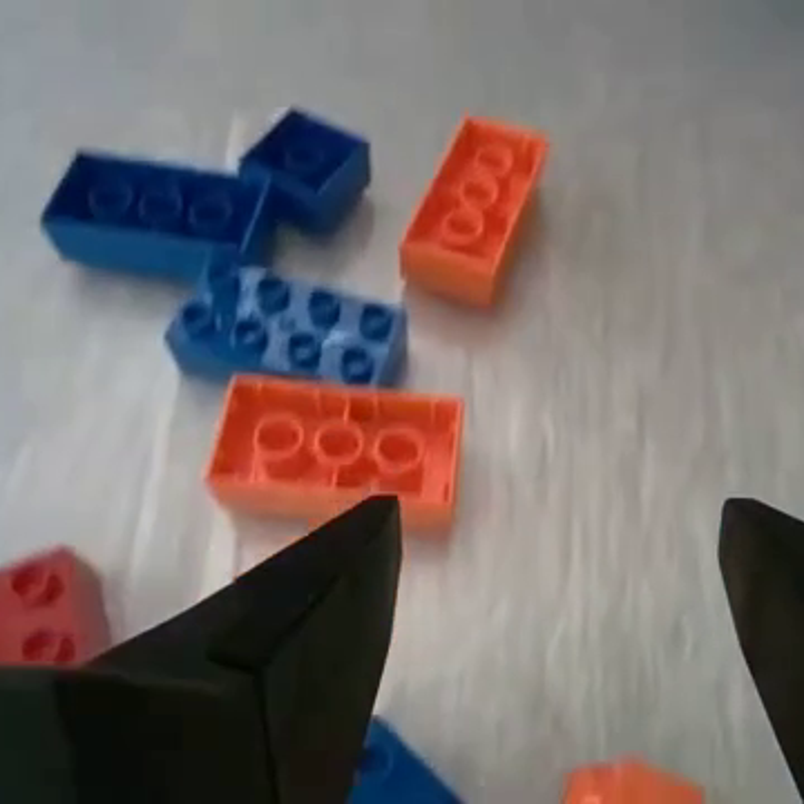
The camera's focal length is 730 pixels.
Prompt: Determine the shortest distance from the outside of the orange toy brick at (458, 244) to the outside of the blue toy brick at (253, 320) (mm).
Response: 19 millimetres

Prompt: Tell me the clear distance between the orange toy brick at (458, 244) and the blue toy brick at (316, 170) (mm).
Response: 24 millimetres

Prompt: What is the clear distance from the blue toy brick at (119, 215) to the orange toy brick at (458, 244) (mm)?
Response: 42 millimetres

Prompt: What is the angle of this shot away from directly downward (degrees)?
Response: 30 degrees

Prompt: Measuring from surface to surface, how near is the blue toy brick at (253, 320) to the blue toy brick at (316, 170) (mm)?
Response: 29 millimetres

